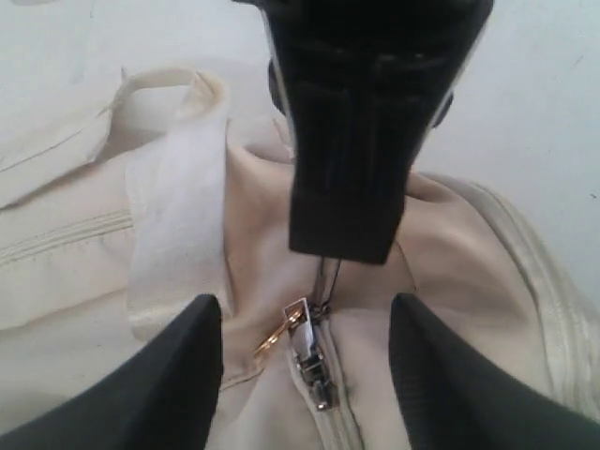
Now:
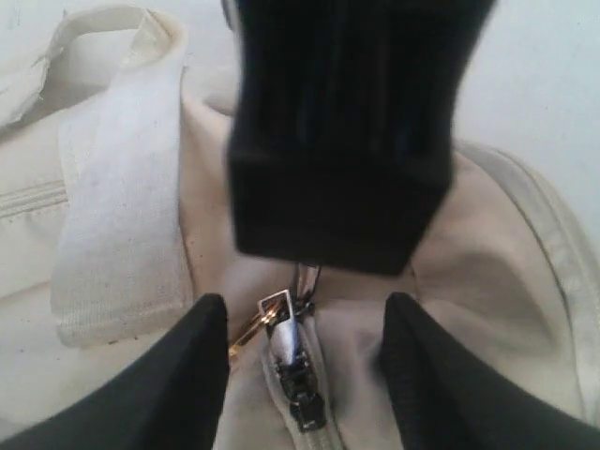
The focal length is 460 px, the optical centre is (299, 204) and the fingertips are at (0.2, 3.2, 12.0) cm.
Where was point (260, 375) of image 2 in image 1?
[285, 366]
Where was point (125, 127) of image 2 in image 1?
[181, 167]
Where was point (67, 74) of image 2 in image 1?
[125, 121]
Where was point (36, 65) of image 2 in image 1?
[101, 115]
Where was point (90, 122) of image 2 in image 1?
[152, 163]
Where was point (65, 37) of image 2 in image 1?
[126, 92]
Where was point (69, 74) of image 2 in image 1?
[128, 121]
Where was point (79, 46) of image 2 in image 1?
[136, 98]
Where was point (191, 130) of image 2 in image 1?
[234, 169]
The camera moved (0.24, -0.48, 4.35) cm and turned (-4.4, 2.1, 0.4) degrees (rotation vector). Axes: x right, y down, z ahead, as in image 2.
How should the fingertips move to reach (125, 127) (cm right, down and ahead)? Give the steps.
Same point in image 1: (181, 167)
Lens distortion: small
With the camera's turn undone = (181, 167) rotated by (4.4, -2.1, -0.4) degrees = (161, 131)
Parallax in x = 161 − 125 = 36 px
Pixels from centre = 161 − 299 = -138 px
Depth = (focal length × move right − pixels from centre × move ahead) ÷ parallax = (460 × 0.24 − (-138) × 4.35) ÷ 36 = (110.4 − (-600.3)) ÷ 36 = 710.7 ÷ 36 = 19.7 cm
Right of the camera = (x − centre x) × depth ÷ focal length = (125 − 299) × 19.7 ÷ 460 = -7.5 cm
Down from the camera = (y − centre y) × depth ÷ focal length = (127 − 204) × 19.7 ÷ 460 = -3.3 cm
Offset = (right, down, depth) − fingertips = (-7.5, -3.3, 19.7) − (0.2, 3.2, 12.0) = (-7.7, -6.5, 7.7) cm
Would the fingertips close on that exact spot? no
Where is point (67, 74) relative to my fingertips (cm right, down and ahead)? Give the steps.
Same point in image 1: (125, 121)
Lens distortion: small
With the camera's turn undone = (125, 121) rotated by (4.4, -2.1, -0.4) degrees = (102, 84)
Parallax in x = 102 − 67 = 35 px
Pixels from centre = 102 − 299 = -197 px
Depth = (focal length × move right − pixels from centre × move ahead) ÷ parallax = (460 × 0.24 − (-197) × 4.35) ÷ 35 = (110.4 − (-856.95)) ÷ 35 = 967.35 ÷ 35 = 27.6 cm
Right of the camera ≈ -13.7 cm
Down from the camera ≈ -7.7 cm
Offset = (right, down, depth) − fingertips = (-13.7, -7.7, 27.6) − (0.2, 3.2, 12.0) = (-13.9, -10.9, 15.6) cm
Would the fingertips close on that exact spot? no
